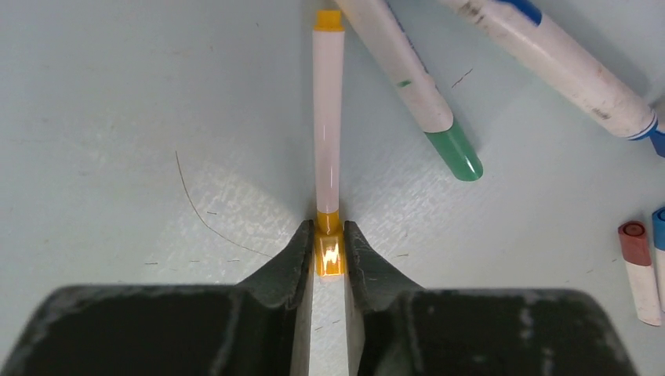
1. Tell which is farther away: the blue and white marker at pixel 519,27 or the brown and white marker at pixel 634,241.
the brown and white marker
